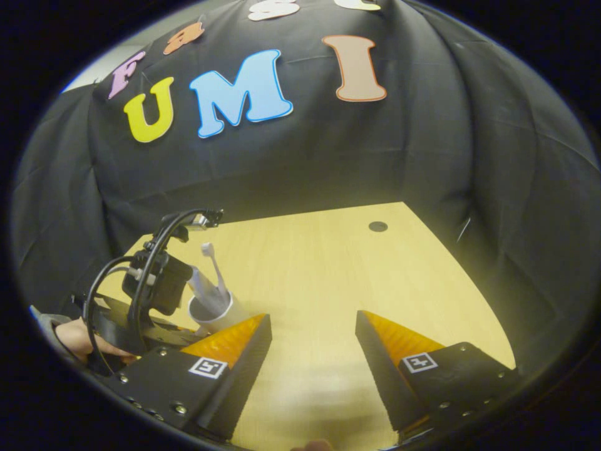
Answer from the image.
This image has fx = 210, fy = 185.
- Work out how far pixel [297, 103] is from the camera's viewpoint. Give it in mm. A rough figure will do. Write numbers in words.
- four hundred eighty-two millimetres
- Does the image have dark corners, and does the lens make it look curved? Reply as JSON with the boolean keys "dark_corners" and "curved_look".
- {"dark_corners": true, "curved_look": true}
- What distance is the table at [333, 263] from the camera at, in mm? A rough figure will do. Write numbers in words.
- four hundred thirty-four millimetres
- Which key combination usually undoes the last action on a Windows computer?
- Ctrl+Z
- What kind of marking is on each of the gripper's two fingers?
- Each finger has a square black-and-white marker, like a small printed code.
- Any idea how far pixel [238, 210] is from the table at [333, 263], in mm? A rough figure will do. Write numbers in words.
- four hundred fifty-four millimetres
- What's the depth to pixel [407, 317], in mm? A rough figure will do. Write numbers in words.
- two hundred seventy millimetres
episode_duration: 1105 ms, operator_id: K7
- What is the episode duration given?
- 1105 ms
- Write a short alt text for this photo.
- A wide-angle view past two black and orange gripper fingers to a wooden table with a cup on it, in front of a black curtain with colourful letters.
